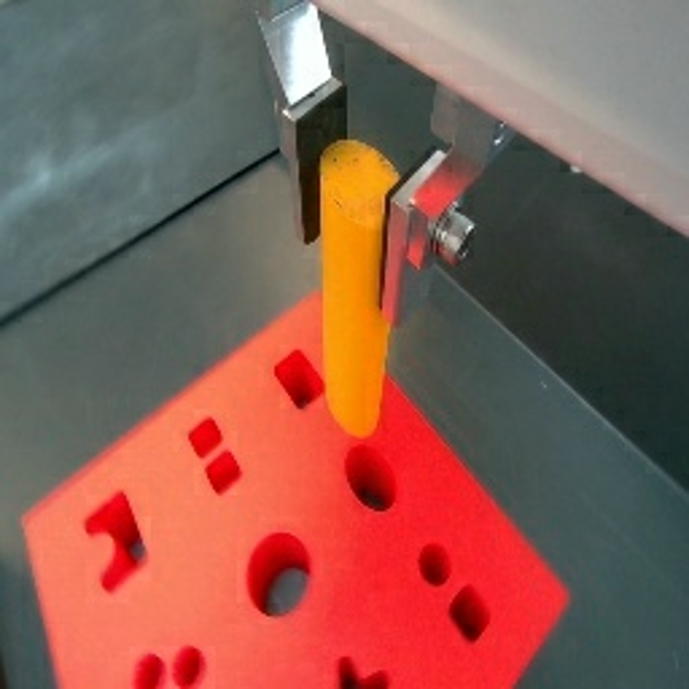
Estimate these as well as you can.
Question: Give a pixel on a red block, and its distance along the optical axis in centimeters.
Answer: (273,553), 26.0 cm

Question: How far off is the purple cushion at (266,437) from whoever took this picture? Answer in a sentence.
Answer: This image doesn't seem to have a purple cushion in it.

Question: What distance is the spot at pixel (593,523) from the camera at? Tell me briefly.
Answer: 29.0 cm, roughly.

